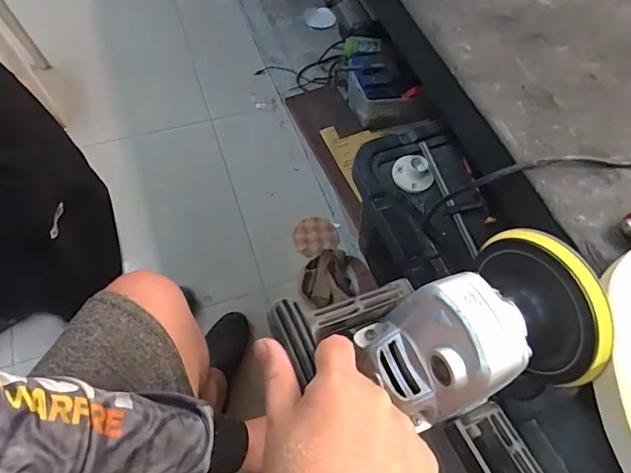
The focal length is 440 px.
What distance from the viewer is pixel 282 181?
4.301ft

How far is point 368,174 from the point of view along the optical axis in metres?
0.884

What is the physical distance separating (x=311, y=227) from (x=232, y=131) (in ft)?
1.362

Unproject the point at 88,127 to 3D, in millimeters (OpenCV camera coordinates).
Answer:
(-852, -408, 1659)

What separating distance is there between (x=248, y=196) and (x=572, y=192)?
98.6 cm

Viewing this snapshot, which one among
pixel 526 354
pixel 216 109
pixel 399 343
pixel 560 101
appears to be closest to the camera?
pixel 526 354

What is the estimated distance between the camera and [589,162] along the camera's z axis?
408mm

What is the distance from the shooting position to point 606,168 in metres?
0.408

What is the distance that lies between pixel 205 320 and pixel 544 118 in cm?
88.9

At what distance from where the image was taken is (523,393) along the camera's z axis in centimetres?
65.0

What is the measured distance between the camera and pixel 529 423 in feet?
2.135

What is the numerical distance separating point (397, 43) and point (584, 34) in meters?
0.914

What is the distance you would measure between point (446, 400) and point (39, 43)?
1694 mm

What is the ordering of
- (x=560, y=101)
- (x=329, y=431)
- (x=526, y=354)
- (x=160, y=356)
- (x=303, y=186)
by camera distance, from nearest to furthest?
(x=329, y=431) < (x=526, y=354) < (x=560, y=101) < (x=160, y=356) < (x=303, y=186)

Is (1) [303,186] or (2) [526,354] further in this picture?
(1) [303,186]

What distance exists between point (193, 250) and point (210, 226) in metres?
0.094

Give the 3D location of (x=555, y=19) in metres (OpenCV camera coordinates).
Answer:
(0.282, -0.255, 0.519)

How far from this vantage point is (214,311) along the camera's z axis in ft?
3.615

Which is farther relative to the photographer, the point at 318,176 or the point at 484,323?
the point at 318,176

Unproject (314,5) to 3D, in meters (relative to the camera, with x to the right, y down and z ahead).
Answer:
(-0.004, -0.904, 1.730)

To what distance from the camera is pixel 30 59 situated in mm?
1379

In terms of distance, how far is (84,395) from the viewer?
40.0cm

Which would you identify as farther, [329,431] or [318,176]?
[318,176]
